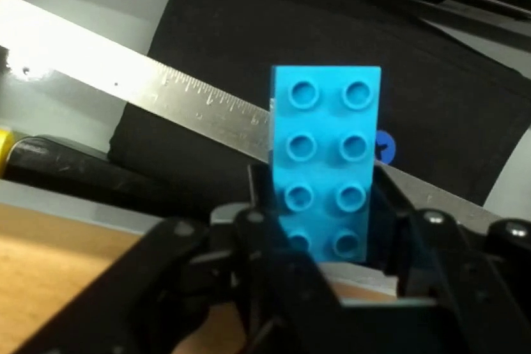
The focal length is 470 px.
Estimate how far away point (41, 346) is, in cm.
8.1
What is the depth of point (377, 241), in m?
0.15
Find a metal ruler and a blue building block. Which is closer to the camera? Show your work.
Metal ruler: at (131, 75), depth ~ 24.3 cm
Blue building block: at (326, 155), depth ~ 15.2 cm
Comparison: 15.2 < 24.3
Closer: blue building block
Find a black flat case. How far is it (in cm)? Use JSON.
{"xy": [220, 27], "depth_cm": 26.3}
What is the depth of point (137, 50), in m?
0.27
